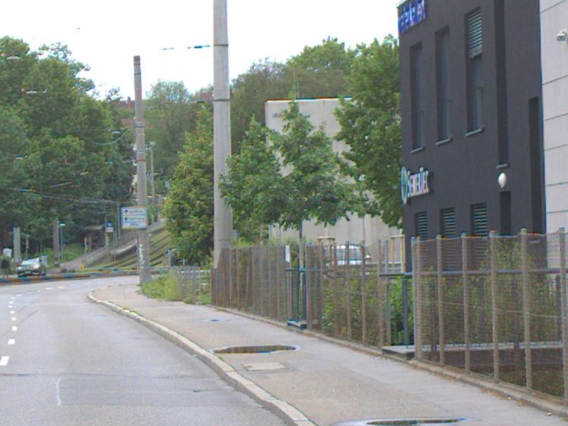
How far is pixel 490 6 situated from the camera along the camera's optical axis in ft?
174

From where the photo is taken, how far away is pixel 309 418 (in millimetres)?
24967

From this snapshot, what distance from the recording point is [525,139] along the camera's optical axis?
1961 inches

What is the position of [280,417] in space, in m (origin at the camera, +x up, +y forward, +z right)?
(-1.98, 25.52, -0.03)

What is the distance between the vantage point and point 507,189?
169 ft

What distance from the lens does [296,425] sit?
24.4 meters

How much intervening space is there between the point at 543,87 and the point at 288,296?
1067cm

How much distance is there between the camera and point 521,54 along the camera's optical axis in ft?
163

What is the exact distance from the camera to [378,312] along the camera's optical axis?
142 feet

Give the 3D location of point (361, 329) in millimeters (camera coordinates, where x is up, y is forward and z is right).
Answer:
(-1903, 42968, 1266)

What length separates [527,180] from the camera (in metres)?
49.0

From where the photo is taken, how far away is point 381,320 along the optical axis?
43123 millimetres

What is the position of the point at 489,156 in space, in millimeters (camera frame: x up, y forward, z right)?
(1132, 53361, 4147)
